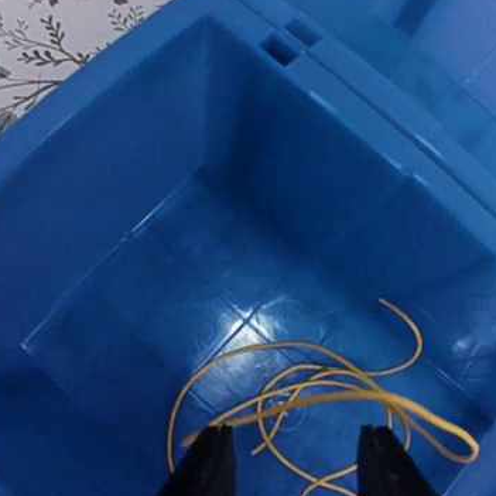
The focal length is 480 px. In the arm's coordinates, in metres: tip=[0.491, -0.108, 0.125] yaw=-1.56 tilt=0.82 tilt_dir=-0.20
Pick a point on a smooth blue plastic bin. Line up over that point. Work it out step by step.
Smooth blue plastic bin: at (204, 201)
Going straight down, the gripper lands at: (242, 406)
Offset right in the picture ≈ -0.021 m
Offset up in the picture ≈ 0.095 m
Picture right, in the arm's axes = (cos(yaw), sin(yaw)) = (cos(-1.56), sin(-1.56)) = (0.011, -1.000)
Picture up, in the arm's axes = (-sin(yaw), cos(yaw)) = (1.000, 0.011)
Move = offset right × picture right + offset up × picture up = -0.021 × (0.011, -1.000) + 0.095 × (1.000, 0.011) = (0.095, 0.022) m
New position = tip + move = (0.491, -0.108) + (0.095, 0.022) = (0.586, -0.086) m
Length of the move = √(0.095² + 0.022²) = 0.098 m
Lined up before moving (within 0.02 m)? 0.098 ≥ 0.02, so no
